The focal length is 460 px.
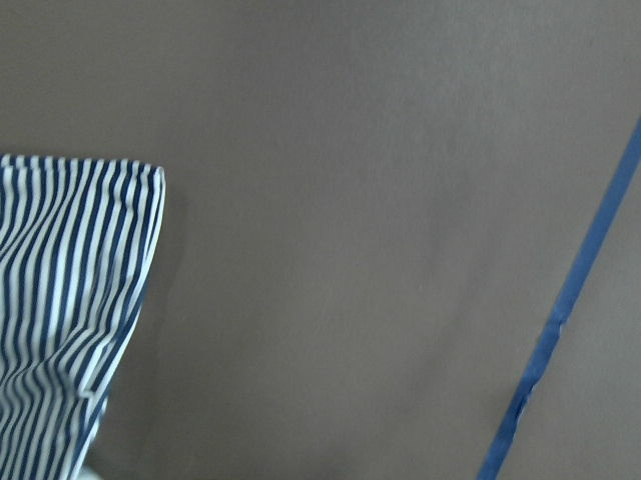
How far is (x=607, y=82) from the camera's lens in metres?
0.252

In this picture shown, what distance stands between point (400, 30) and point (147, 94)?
0.135 meters

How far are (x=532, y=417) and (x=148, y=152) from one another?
24.4 centimetres

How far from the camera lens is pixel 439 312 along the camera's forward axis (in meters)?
0.244

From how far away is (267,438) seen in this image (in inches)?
9.36

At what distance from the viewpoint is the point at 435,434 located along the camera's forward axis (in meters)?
0.244

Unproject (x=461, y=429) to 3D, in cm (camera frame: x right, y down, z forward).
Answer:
(7.4, 10.1, 24.4)

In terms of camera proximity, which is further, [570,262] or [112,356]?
[570,262]

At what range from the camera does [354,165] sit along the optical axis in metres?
0.242

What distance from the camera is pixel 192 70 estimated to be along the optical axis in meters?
0.236

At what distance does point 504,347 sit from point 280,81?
183mm

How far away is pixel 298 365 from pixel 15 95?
0.197 m

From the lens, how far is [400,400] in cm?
24.2

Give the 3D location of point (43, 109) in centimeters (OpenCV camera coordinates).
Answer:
(-13.9, -6.5, 23.1)

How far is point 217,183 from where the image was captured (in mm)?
237

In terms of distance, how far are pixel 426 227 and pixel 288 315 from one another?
3.36 inches

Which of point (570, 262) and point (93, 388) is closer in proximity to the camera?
point (93, 388)

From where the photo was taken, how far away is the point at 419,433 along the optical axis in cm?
24.3

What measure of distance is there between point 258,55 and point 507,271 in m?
0.173

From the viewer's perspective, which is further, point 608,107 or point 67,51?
point 608,107

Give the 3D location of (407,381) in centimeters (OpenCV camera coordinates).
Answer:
(4.5, 7.5, 24.3)
